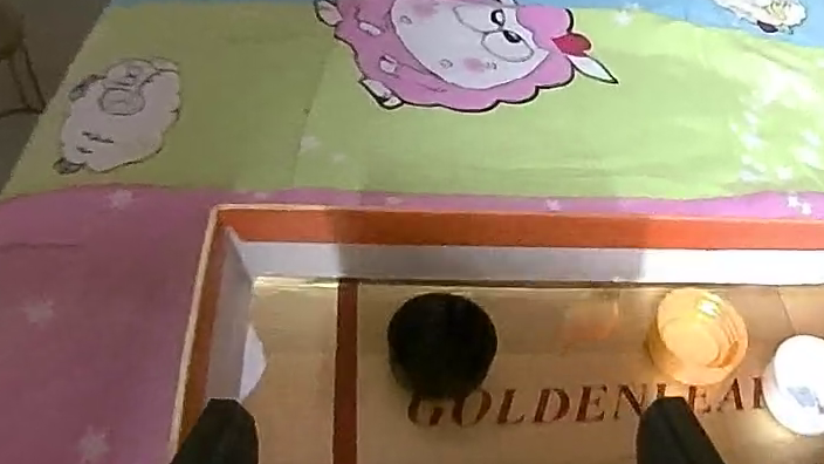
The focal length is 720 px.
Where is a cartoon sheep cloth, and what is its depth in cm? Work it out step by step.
Location: (461, 49)
Edge pixels: (347, 45), (591, 52)
Size in the image = sqrt((591 - 347)**2 + (52 - 45)**2) = 244 px
Real size ~ 11.2 cm
Depth = focal length * real size / size in the image = 720 * 11.2 / 244 = 33.0 cm
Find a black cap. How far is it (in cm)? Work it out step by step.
Location: (444, 339)
Edge pixels: (388, 346), (495, 346)
Size in the image = 495 - 388 = 107 px
Real size ~ 3.0 cm
Depth = focal length * real size / size in the image = 720 * 3.0 / 107 = 20.2 cm
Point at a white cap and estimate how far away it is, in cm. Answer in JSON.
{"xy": [812, 383], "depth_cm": 19.8}
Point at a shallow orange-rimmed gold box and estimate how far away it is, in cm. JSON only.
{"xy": [613, 227], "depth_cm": 20.9}
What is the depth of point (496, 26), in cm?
33.0
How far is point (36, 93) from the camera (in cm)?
118.2
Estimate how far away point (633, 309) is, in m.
0.22
